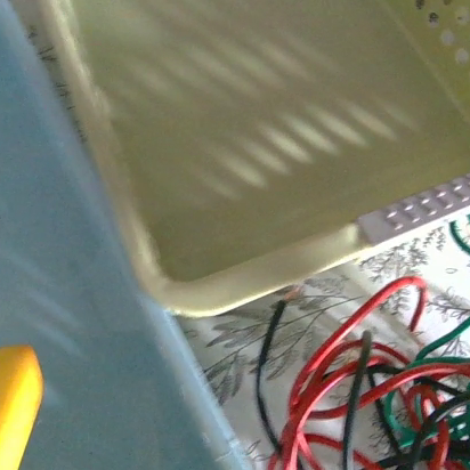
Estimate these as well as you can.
Tool tip moves 240 millimeters along its heading. Still short of the basket at 301,95 afterwards? Answer yes or no.
=> No.
sideways and vertical correction to aim the gripper at the basket at 301,95?
=> Right: 26 millimeters, up: 16 millimeters.
